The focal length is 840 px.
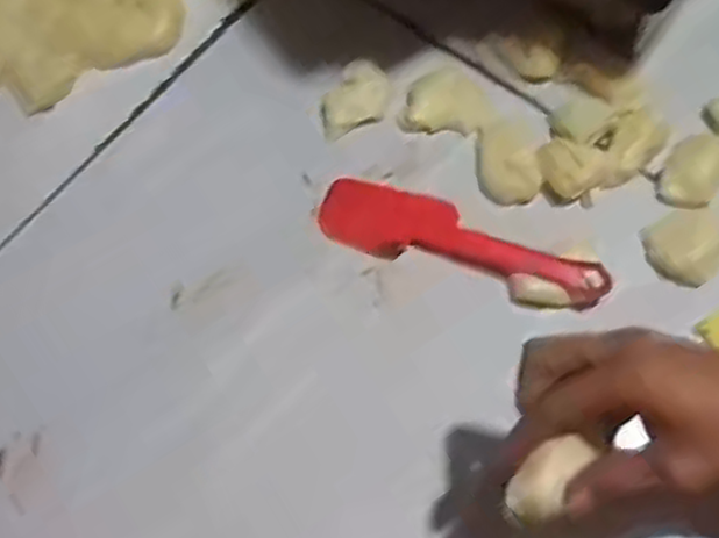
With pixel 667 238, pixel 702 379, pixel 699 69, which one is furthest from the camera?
pixel 699 69

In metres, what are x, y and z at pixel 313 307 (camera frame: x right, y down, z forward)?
(-0.050, 0.042, 0.909)

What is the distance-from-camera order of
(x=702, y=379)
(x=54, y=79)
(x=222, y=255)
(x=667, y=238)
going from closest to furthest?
(x=702, y=379)
(x=667, y=238)
(x=54, y=79)
(x=222, y=255)

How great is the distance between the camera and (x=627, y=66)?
2.037ft

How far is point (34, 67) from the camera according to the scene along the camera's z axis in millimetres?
632

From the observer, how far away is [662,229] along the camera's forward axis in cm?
55.7

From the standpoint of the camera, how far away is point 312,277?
0.908 meters

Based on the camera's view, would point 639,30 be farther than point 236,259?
No

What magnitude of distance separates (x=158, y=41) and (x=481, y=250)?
11.78 inches

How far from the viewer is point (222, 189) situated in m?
0.893

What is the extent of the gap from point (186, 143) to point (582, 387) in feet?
1.982

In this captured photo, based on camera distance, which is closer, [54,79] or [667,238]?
[667,238]

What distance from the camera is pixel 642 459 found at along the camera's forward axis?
0.368m

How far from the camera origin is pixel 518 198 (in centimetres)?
57.4

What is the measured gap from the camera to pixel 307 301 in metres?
0.908

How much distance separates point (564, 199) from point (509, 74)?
0.114m

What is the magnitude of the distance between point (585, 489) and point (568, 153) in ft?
0.848

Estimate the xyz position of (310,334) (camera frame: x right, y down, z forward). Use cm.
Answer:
(-5.3, 7.0, 90.2)

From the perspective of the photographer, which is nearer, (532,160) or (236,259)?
(532,160)

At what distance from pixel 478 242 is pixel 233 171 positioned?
0.418 metres

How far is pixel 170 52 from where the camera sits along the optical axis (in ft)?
2.107

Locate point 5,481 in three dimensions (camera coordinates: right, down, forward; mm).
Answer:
(-225, 135, 535)

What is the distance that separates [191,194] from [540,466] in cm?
57.7
